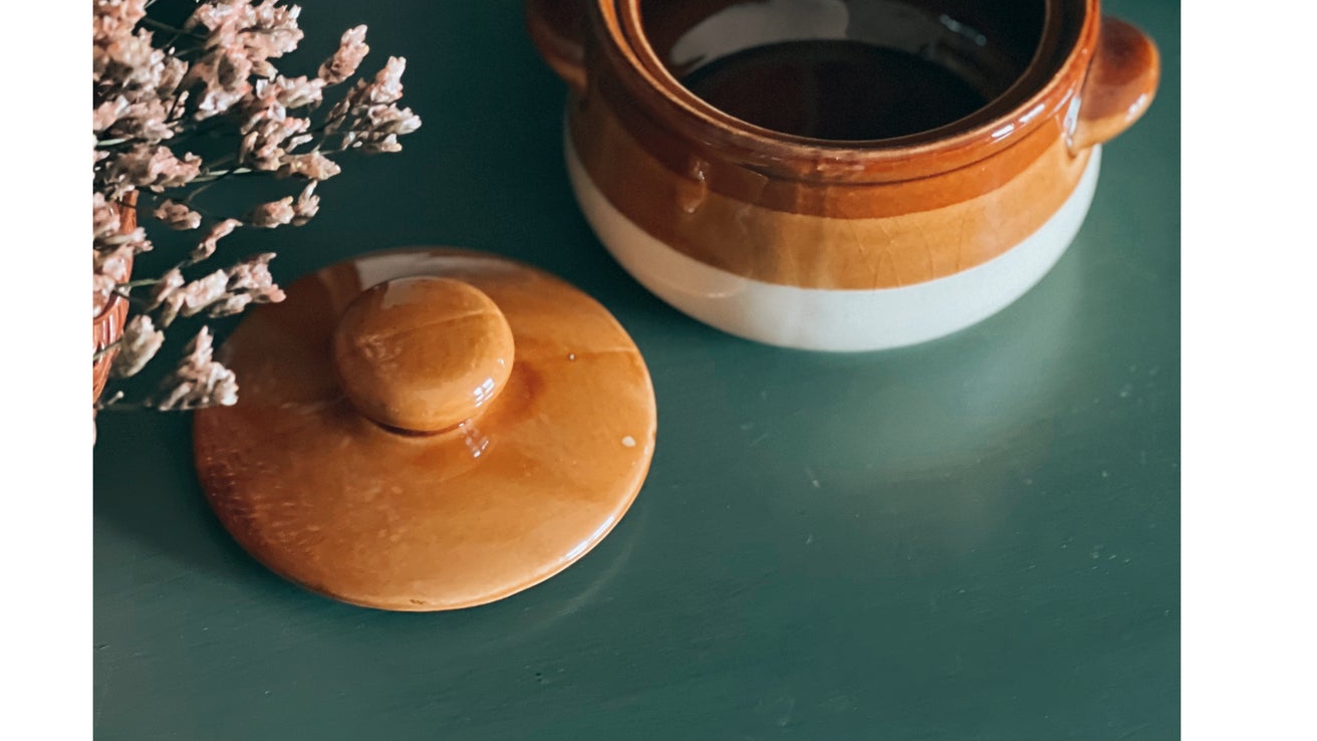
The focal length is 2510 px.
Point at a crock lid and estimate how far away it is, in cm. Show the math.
Position in the image: (426, 431)
Edge pixels: (195, 453), (651, 405)
Apparent size = sqrt((651 - 195)^2 + (453 - 405)^2) = 459 px
Physical size ≈ 10.2 cm
Distance from the camera = focal length * physical size / apparent size = 2510 * 10.2 / 459 = 55.8 cm
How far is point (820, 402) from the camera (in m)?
0.597
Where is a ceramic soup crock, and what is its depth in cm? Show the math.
Position in the image: (834, 83)
Edge pixels: (538, 48), (1143, 109)
Apparent size = sqrt((1143 - 538)^2 + (109 - 48)^2) = 608 px
Physical size ≈ 14.6 cm
Distance from the camera = focal length * physical size / apparent size = 2510 * 14.6 / 608 = 60.3 cm
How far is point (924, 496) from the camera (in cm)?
58.0
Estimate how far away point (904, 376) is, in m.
0.603
